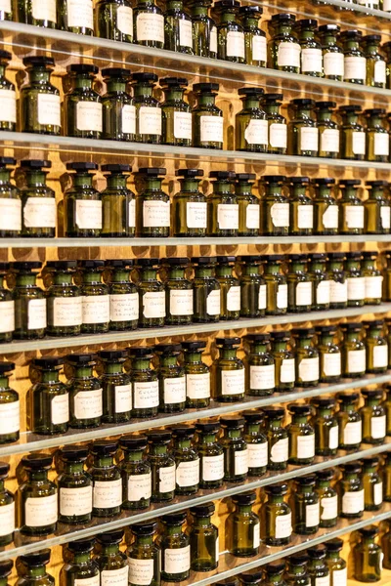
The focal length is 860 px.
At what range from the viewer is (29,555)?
1.99 metres

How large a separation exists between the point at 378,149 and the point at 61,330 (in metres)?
1.26

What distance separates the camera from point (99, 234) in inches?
80.3

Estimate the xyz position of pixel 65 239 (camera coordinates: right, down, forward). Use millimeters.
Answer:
(-287, -118, 1913)

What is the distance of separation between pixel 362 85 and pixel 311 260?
0.54m

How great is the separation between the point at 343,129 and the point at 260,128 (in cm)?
44

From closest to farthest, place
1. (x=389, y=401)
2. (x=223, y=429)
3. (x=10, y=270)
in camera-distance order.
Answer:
1. (x=10, y=270)
2. (x=223, y=429)
3. (x=389, y=401)

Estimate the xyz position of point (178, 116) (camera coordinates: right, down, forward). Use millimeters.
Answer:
(-43, -442, 2164)

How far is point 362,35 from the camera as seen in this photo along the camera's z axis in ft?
9.00

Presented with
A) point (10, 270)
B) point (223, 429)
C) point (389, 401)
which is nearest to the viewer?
point (10, 270)

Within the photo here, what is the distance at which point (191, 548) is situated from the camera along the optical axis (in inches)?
91.0

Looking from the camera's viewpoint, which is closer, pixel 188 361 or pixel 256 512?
pixel 188 361

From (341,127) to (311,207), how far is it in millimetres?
341

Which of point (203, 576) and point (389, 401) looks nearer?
point (203, 576)

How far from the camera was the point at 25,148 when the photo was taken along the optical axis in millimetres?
2061

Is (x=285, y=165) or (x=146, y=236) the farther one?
(x=285, y=165)

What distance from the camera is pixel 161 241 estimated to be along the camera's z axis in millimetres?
2088

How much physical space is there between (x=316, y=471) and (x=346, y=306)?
512mm

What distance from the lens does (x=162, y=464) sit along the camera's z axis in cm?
220

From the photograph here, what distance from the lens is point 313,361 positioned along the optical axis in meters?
2.54

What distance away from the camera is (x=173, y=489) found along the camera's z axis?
223 centimetres

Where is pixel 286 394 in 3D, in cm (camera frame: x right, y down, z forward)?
(26, 29, 246)

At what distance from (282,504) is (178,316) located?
69cm
